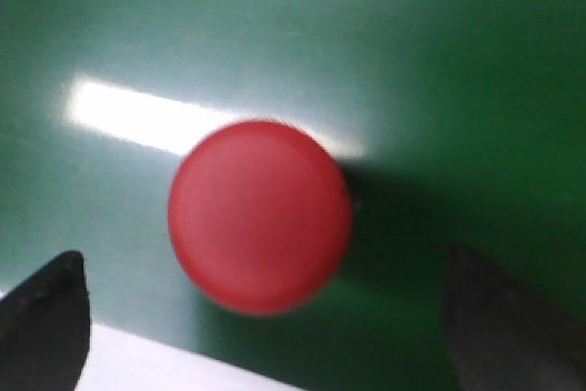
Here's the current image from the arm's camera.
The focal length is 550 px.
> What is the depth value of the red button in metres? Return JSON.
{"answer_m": 0.111}
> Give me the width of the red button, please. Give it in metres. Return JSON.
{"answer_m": 0.039}
